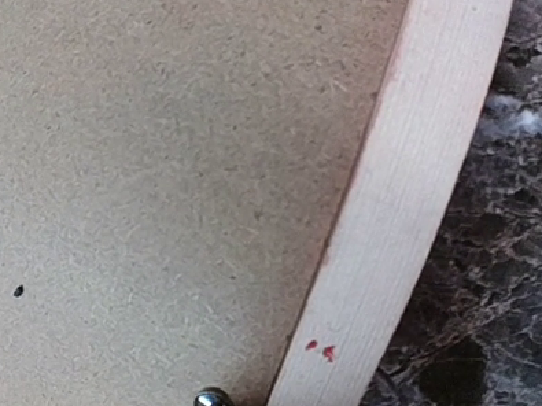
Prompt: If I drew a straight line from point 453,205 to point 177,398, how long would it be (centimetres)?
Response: 7.1 centimetres

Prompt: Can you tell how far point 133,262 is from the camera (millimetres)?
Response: 93 millimetres

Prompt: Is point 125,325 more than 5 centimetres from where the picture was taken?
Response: yes

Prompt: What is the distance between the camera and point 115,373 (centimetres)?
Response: 9.9 centimetres

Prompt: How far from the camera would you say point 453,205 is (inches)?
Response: 3.4 inches

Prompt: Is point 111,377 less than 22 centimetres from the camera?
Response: yes

